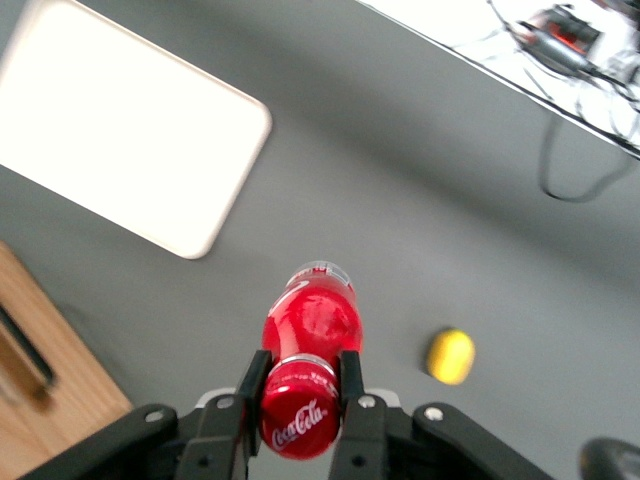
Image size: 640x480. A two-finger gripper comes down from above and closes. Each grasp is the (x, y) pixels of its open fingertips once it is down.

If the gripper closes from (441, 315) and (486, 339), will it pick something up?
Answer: No

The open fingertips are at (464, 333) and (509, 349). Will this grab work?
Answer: No

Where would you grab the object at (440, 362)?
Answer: [[425, 346], [472, 362]]

